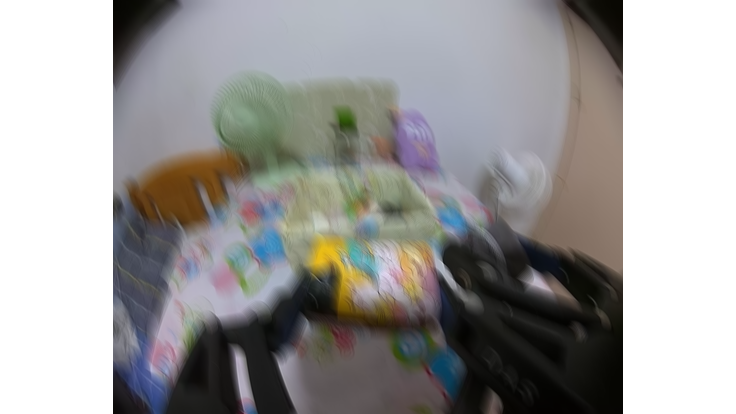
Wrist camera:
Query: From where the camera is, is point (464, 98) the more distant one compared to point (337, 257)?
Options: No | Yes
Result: Yes
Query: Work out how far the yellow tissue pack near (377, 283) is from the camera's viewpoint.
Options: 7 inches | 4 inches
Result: 4 inches
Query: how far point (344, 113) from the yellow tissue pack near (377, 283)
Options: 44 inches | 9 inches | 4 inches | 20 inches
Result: 20 inches
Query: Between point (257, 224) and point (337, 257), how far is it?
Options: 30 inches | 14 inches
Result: 14 inches
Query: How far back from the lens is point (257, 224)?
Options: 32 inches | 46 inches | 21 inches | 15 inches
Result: 15 inches
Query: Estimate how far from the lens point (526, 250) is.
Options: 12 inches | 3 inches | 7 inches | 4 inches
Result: 4 inches
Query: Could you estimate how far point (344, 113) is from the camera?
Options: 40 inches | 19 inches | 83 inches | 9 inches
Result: 19 inches
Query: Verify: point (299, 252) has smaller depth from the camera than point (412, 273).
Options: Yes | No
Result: No
